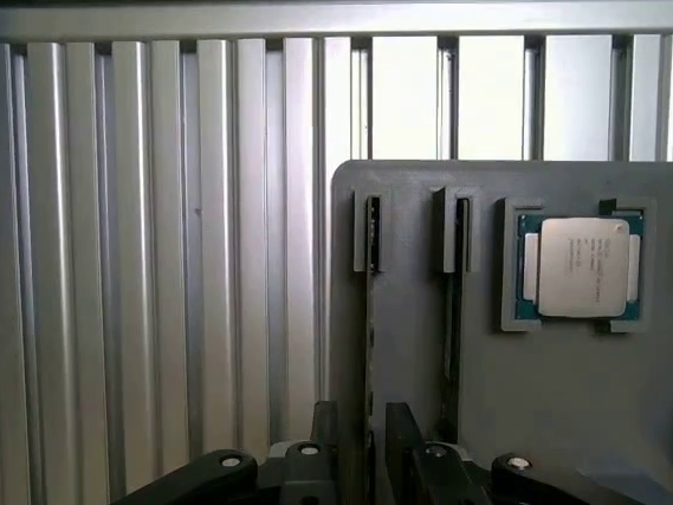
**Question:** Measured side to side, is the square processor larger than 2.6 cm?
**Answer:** yes

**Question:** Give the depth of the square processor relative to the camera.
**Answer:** 19.5 cm.

